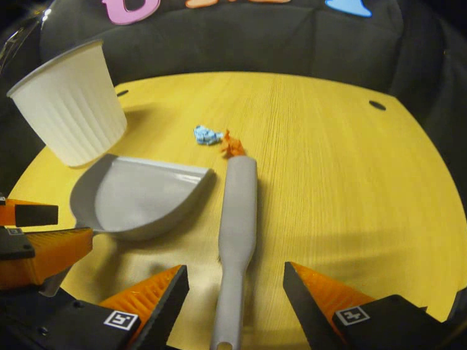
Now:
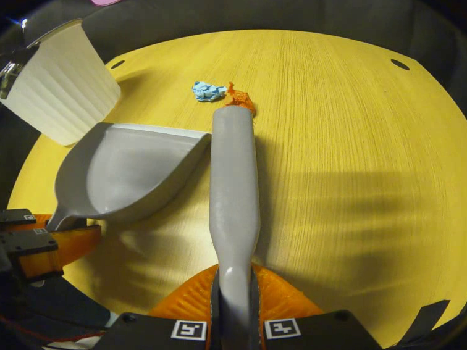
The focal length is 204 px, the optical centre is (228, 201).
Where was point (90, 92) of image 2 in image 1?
[102, 118]
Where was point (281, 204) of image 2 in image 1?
[262, 232]
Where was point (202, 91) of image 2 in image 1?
[202, 134]
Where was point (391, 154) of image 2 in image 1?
[357, 191]
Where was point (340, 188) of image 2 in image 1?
[310, 220]
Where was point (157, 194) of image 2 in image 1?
[161, 218]
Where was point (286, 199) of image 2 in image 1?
[266, 228]
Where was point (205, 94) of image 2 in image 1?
[204, 138]
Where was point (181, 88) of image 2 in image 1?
[183, 129]
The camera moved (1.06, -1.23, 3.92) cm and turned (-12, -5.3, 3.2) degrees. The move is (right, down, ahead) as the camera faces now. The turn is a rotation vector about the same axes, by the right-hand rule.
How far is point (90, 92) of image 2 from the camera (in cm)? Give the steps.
Same point in image 1: (102, 118)
Lens distortion: too large to triangulate
Estimated depth: about 22.4 cm
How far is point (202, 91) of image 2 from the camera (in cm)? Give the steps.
Same point in image 1: (202, 134)
Lens distortion: too large to triangulate
Estimated depth: about 21.5 cm
